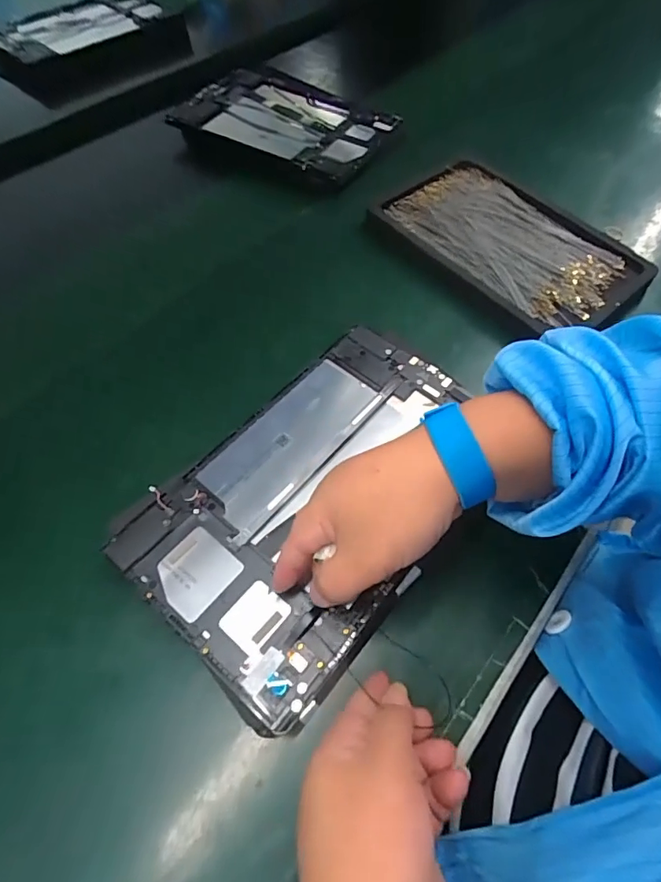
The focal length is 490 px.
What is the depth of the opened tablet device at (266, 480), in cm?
31.9
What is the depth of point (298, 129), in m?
0.58
